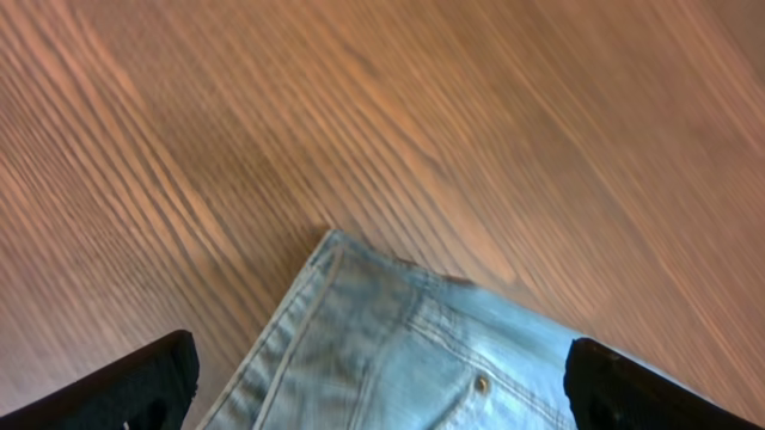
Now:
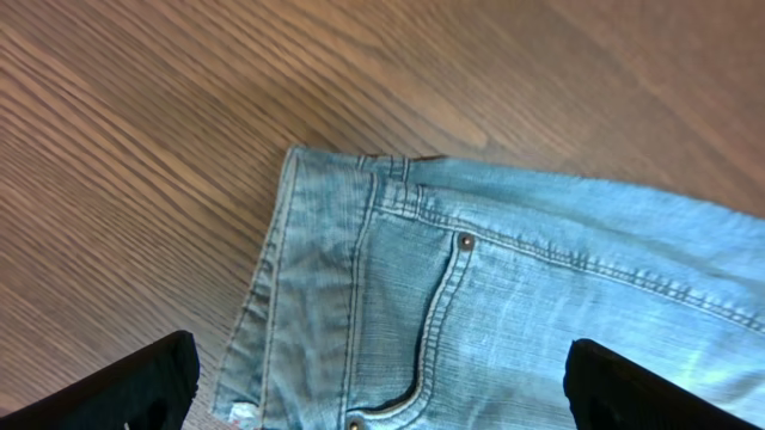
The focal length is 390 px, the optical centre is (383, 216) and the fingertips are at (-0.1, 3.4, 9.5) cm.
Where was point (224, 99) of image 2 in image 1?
[274, 161]
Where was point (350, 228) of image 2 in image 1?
[374, 338]
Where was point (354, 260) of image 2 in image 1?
[366, 373]
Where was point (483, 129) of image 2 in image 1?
[513, 267]
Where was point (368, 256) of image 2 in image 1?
[380, 371]
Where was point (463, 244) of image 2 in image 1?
[478, 383]
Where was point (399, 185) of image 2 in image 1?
[433, 305]
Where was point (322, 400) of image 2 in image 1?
out of view
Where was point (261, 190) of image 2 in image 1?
[279, 263]
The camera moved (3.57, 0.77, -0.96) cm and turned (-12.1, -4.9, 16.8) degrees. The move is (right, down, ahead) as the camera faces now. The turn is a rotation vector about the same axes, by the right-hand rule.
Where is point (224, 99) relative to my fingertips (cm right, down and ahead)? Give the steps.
Match in image 1: (274, 161)
Lens distortion: small
Without the rotation = (274, 161) rotated by (12.1, 4.9, -16.8) degrees = (281, 107)
Parallax in x = 281 - 224 = 57 px
Pixels from centre = 281 - 383 = -102 px
Depth = (focal length * move right - pixels from centre * move ahead) / parallax = (390 * 3.57 - (-102) * (-0.96)) / 57 = (1392.3 - 97.92) / 57 = 1294.38 / 57 = 22.7 cm
Right of the camera = (x - centre x) * depth / focal length = (224 - 383) * 22.7 / 390 = -9.3 cm
Down from the camera = (y - centre y) * depth / focal length = (99 - 216) * 22.7 / 390 = -6.8 cm
From the fingertips = (right, down, depth) - fingertips = (-9.3, -6.8, 22.7) - (-0.1, 3.4, 9.5) = (-9.2, -10.2, 13.2) cm
Between the fingers? no
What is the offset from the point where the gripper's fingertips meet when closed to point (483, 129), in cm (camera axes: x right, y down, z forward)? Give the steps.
Match in image 1: (513, 267)
Lens distortion: small
Without the rotation = (513, 267) rotated by (12.1, 4.9, -16.8) degrees = (549, 139)
Parallax in x = 549 - 483 = 66 px
Pixels from centre = 549 - 383 = 166 px
Depth = (focal length * move right - pixels from centre * move ahead) / parallax = (390 * 3.57 - 166 * (-0.96)) / 66 = (1392.3 - (-159.36)) / 66 = 1551.66 / 66 = 23.5 cm
Right of the camera = (x - centre x) * depth / focal length = (483 - 383) * 23.5 / 390 = 6.0 cm
Down from the camera = (y - centre y) * depth / focal length = (129 - 216) * 23.5 / 390 = -5.2 cm
From the fingertips = (right, down, depth) - fingertips = (6.0, -5.2, 23.5) - (-0.1, 3.4, 9.5) = (6.1, -8.6, 14.0) cm
Between the fingers? no
